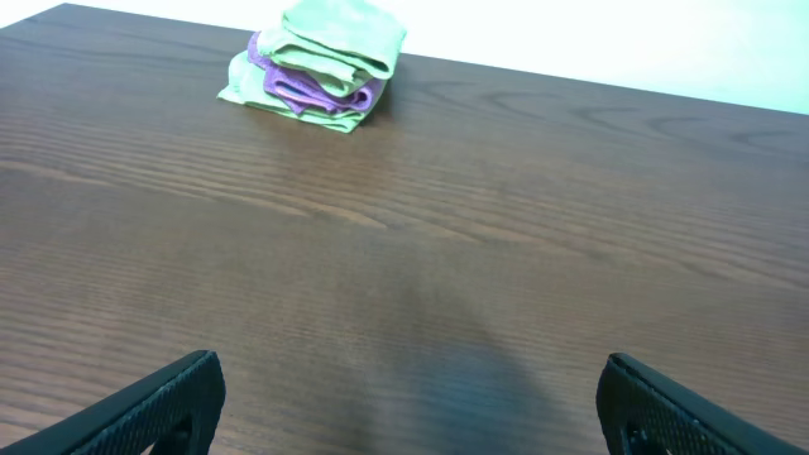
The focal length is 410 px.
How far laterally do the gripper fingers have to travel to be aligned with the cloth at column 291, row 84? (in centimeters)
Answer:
Left 10.8 cm.
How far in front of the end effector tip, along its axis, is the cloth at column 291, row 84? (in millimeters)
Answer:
330 mm.
